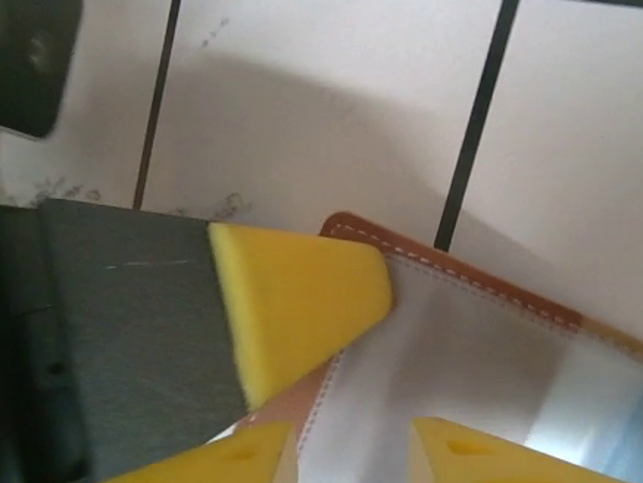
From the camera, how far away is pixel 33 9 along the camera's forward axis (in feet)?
0.452

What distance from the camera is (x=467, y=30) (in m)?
0.132

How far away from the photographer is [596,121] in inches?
4.72

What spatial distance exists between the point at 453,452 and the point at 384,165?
0.082m

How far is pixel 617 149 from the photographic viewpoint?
118mm

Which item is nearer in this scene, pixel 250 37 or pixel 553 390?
pixel 553 390

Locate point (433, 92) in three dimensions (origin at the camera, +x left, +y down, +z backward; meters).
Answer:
(-0.027, -0.036, -0.137)

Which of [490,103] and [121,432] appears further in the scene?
[490,103]

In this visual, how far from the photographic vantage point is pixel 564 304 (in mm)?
125

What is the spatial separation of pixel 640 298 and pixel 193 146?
0.125m

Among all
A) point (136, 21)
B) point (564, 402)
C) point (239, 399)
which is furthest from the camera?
point (136, 21)

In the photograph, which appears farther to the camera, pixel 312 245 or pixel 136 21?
pixel 136 21

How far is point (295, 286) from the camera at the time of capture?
0.112 m

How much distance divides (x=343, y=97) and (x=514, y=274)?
61 mm

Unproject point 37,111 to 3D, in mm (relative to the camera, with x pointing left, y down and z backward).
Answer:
(72, -33, -148)

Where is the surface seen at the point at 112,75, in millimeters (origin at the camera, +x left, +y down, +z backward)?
(68, -54, -190)

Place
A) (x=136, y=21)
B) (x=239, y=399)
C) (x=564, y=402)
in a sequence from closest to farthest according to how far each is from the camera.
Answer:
(x=239, y=399) → (x=564, y=402) → (x=136, y=21)

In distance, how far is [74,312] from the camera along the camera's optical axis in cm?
10.9

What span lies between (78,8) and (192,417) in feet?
0.369

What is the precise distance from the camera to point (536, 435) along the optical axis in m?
0.129

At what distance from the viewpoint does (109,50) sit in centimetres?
19.0

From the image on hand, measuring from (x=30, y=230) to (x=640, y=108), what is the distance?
12.5 centimetres
